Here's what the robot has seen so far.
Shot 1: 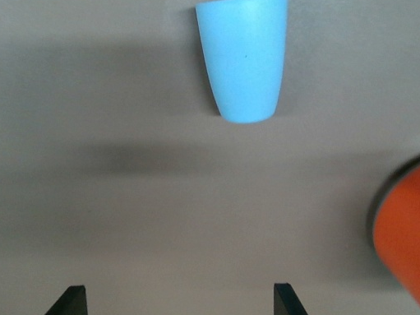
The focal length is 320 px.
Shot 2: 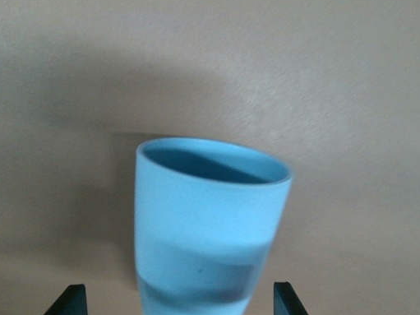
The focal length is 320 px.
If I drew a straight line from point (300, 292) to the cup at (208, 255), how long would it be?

11.2 cm.

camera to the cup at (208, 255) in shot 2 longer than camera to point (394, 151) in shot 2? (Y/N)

N.

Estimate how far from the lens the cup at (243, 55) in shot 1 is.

25.2 cm.

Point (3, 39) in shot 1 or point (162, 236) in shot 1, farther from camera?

Point (162, 236) in shot 1.

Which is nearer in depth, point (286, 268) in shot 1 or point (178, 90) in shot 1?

Point (178, 90) in shot 1.

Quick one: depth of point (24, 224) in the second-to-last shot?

38.9 cm.

